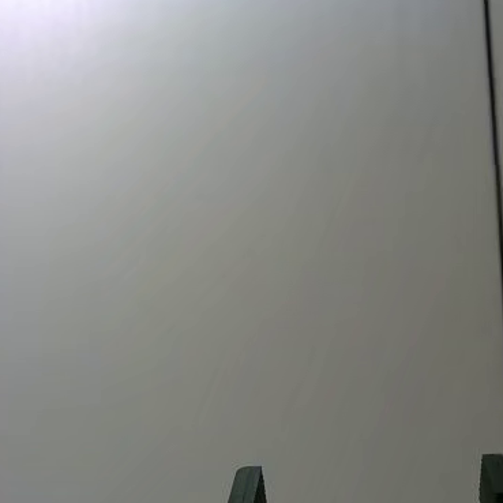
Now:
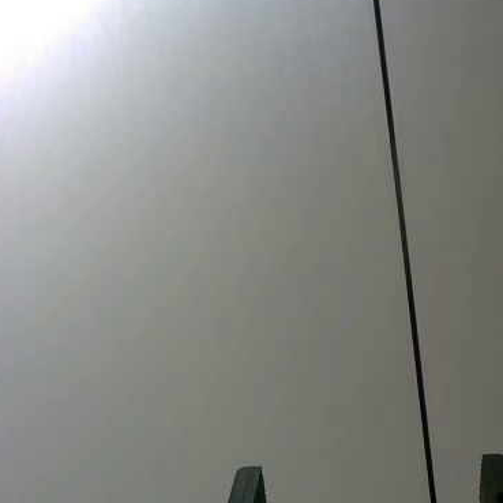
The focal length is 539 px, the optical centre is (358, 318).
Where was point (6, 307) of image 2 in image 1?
[68, 225]
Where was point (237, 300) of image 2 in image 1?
[310, 220]
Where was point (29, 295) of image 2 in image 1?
[91, 213]
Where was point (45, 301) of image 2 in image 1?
[108, 220]
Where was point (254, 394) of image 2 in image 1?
[324, 320]
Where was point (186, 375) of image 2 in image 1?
[252, 298]
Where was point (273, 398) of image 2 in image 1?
[344, 325]
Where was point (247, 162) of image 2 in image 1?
[327, 72]
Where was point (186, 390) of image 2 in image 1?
[251, 314]
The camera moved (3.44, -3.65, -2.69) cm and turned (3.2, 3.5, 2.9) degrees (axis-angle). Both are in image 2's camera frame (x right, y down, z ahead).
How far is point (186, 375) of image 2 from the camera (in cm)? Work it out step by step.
In image 1: (252, 298)
Lens distortion: small
Corrected for the turn = (252, 298) rotated by (-3.2, -3.5, -2.9) degrees = (217, 334)
Disparity in y = 334 - 375 = -41 px
Pixels from centre = 334 - 318 = 16 px
Depth = (focal length * move down - pixels from centre * move ahead) / disparity = (539 * (-3.65) - 16 * (-2.69)) / (-41) = (-1967.35 - (-43.04)) / (-41) = -1924.31 / (-41) = 46.9 cm
